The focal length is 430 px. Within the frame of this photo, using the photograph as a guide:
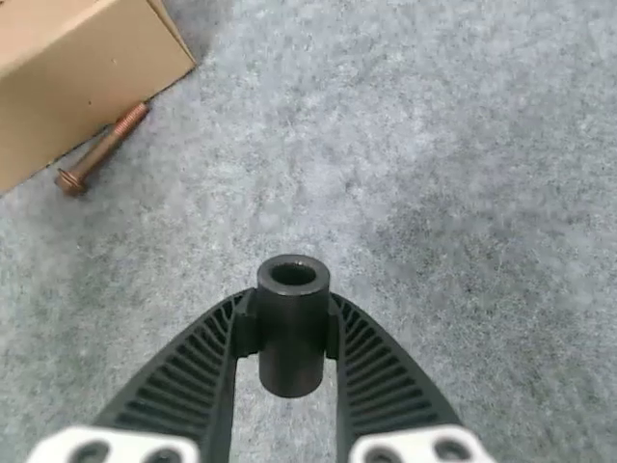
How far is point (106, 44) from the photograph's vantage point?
242 mm

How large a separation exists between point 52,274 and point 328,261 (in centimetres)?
17.7

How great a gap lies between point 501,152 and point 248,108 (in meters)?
0.15

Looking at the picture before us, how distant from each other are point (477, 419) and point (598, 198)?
11.5cm

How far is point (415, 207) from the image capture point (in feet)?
0.73

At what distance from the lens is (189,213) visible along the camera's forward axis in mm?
257

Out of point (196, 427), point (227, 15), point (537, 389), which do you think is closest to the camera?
point (196, 427)

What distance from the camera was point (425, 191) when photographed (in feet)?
0.74

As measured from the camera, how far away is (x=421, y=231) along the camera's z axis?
21.9 cm

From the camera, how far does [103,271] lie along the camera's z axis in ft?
0.86

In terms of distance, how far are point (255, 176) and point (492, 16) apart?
0.524ft

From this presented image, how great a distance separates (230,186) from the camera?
0.26 meters

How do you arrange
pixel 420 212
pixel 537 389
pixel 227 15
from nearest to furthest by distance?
pixel 537 389 < pixel 420 212 < pixel 227 15

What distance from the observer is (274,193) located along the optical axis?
24.7cm

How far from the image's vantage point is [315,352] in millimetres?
122

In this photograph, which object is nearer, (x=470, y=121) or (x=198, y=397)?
(x=198, y=397)

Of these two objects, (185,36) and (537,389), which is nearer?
(537,389)

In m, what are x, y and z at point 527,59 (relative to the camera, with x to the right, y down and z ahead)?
(0.111, -0.091, 0.231)

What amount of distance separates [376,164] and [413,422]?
16.9 centimetres

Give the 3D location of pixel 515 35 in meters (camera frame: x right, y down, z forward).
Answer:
(0.108, -0.107, 0.237)

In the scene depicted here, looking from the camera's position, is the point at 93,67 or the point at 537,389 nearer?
the point at 537,389

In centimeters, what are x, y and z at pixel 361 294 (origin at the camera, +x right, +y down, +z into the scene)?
(2.2, 3.2, 21.7)
